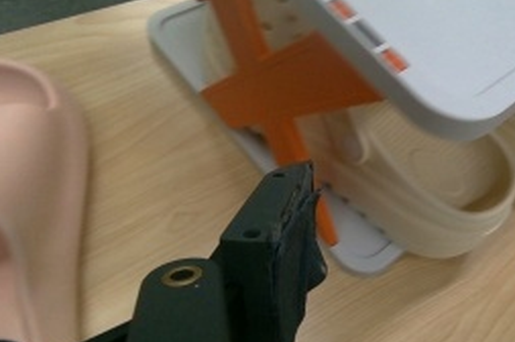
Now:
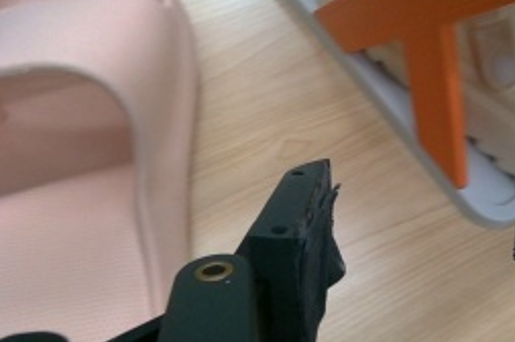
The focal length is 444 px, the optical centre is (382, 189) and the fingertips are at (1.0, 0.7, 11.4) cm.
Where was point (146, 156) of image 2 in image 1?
[23, 253]
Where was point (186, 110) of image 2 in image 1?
[75, 198]
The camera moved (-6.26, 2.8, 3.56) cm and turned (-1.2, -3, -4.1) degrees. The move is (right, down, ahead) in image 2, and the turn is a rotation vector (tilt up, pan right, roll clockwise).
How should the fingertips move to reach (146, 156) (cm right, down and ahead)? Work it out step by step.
Match in image 1: (23, 253)
Lens distortion: small
Without the rotation = (23, 253) rotated by (1.2, 3, 4.1) degrees = (57, 217)
Disparity in x = 57 − 146 = -89 px
Pixels from centre = 57 − 382 = -325 px
Depth = (focal length × move right − pixels from centre × move ahead) ÷ disparity = (444 × (-6.26) − (-325) × 3.56) ÷ (-89) = (-2779.44 − (-1157)) ÷ (-89) = -1622.44 ÷ (-89) = 18.2 cm
Right of the camera = (x − centre x) × depth ÷ focal length = (146 − 382) × 18.2 ÷ 444 = -9.7 cm
Down from the camera = (y − centre y) × depth ÷ focal length = (156 − 189) × 18.2 ÷ 444 = -1.4 cm
Offset = (right, down, depth) − fingertips = (-9.7, -1.4, 18.2) − (1.0, 0.7, 11.4) = (-10.7, -2.1, 6.8) cm
Between the fingers? no
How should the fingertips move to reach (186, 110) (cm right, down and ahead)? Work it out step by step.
Match in image 1: (75, 198)
Lens distortion: small
Without the rotation = (75, 198) rotated by (1.2, 3, 4.1) degrees = (109, 168)
Disparity in x = 109 − 186 = -77 px
Pixels from centre = 109 − 382 = -273 px
Depth = (focal length × move right − pixels from centre × move ahead) ÷ disparity = (444 × (-6.26) − (-273) × 3.56) ÷ (-77) = (-2779.44 − (-971.88)) ÷ (-77) = -1807.56 ÷ (-77) = 23.5 cm
Right of the camera = (x − centre x) × depth ÷ focal length = (186 − 382) × 23.5 ÷ 444 = -10.4 cm
Down from the camera = (y − centre y) × depth ÷ focal length = (110 − 189) × 23.5 ÷ 444 = -4.2 cm
Offset = (right, down, depth) − fingertips = (-10.4, -4.2, 23.5) − (1.0, 0.7, 11.4) = (-11.4, -4.9, 12.1) cm
Between the fingers? no
